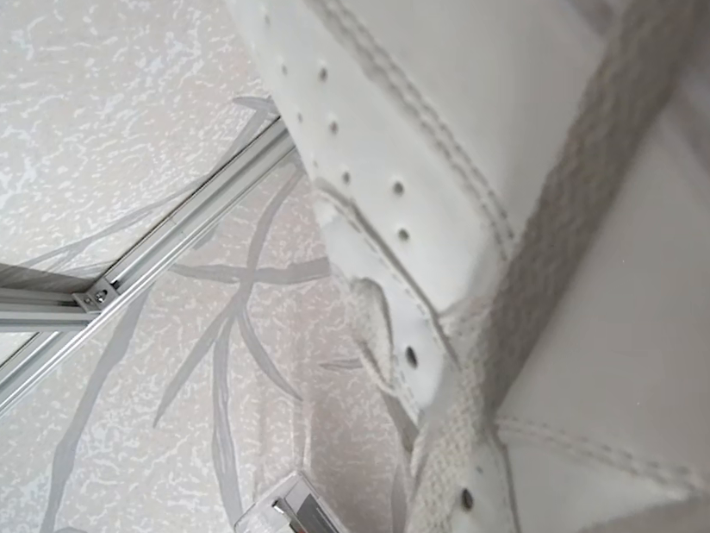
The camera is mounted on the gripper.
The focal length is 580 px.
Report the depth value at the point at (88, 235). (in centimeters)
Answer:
Roughly 70.3 centimeters.
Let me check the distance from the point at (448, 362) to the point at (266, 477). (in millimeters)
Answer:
About 729 millimeters.
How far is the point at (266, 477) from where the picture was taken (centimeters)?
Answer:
Maybe 76.9 centimeters.
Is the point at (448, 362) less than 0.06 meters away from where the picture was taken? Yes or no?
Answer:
no
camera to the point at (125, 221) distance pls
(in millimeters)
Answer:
Around 727 millimeters.
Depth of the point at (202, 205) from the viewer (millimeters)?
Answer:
I'd estimate 783 millimeters.
